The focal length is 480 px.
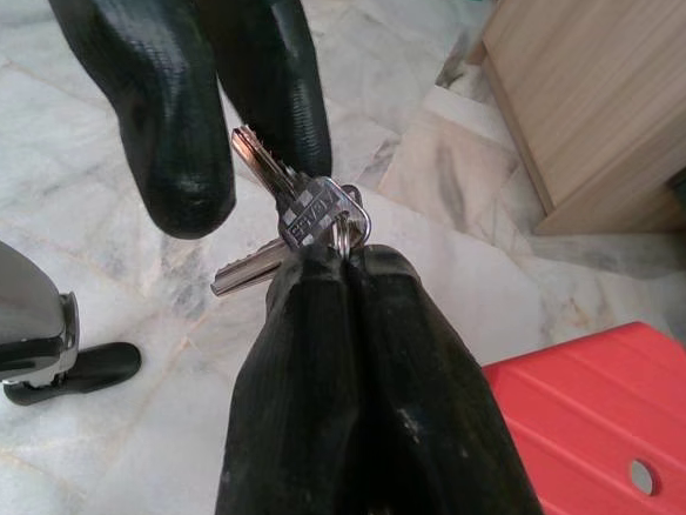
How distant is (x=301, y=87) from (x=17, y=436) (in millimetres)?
806

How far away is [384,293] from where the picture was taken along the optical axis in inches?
2.76

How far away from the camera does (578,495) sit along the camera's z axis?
1.334 feet

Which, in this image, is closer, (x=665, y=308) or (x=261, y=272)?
(x=261, y=272)

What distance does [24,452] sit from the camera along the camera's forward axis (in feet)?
2.208

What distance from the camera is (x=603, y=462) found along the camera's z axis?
426mm

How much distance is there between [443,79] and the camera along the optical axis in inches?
50.65

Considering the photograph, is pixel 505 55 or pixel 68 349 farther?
pixel 505 55

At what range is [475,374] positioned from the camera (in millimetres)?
63

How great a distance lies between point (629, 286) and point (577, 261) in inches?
5.33

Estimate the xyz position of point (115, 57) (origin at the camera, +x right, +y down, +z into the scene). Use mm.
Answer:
(-36, -32, 74)

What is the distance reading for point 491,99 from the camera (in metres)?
1.294

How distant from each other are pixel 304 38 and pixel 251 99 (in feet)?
0.057

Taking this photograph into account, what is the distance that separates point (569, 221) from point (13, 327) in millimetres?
1045

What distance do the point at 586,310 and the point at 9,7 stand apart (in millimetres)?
1449

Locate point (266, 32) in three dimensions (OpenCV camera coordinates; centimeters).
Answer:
(-1.6, -4.8, 10.1)

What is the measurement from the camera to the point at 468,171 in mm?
1152

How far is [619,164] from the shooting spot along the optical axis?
35.50 inches

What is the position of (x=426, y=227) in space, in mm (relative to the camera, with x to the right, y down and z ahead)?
(184, -65, 1045)

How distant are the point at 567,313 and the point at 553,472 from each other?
0.695 m

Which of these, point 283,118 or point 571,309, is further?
point 571,309

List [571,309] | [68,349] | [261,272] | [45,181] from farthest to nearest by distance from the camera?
[571,309] → [45,181] → [68,349] → [261,272]

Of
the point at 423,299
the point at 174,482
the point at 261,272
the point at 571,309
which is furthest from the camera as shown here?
the point at 571,309
